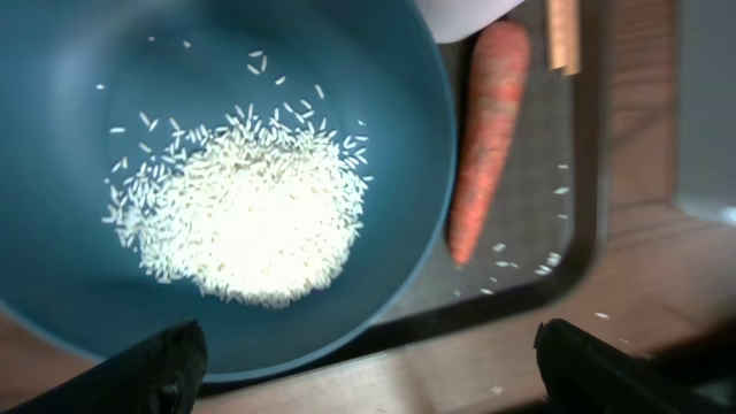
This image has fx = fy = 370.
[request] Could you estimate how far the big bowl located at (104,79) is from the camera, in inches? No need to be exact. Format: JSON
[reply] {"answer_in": 7}
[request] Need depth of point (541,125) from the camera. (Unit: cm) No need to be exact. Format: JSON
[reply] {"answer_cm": 22}
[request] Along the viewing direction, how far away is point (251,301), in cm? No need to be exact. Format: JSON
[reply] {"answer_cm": 20}
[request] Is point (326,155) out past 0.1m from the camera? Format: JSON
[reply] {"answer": true}
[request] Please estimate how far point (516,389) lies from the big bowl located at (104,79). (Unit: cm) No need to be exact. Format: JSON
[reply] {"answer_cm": 32}
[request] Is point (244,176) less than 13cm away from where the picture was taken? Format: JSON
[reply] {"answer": false}
